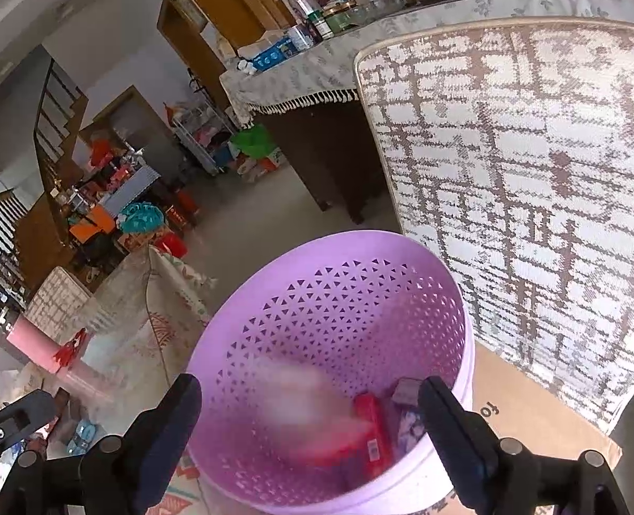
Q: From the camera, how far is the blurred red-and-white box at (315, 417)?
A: Roughly 28.0 centimetres from the viewpoint.
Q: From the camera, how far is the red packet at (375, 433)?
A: Roughly 27.0 centimetres from the viewpoint.
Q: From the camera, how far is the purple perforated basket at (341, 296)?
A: Roughly 30.8 centimetres from the viewpoint.
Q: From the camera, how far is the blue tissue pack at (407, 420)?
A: Roughly 27.1 centimetres from the viewpoint.
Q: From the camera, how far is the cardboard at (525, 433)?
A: Roughly 27.1 centimetres from the viewpoint.
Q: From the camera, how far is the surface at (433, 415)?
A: Roughly 8.9 centimetres from the viewpoint.
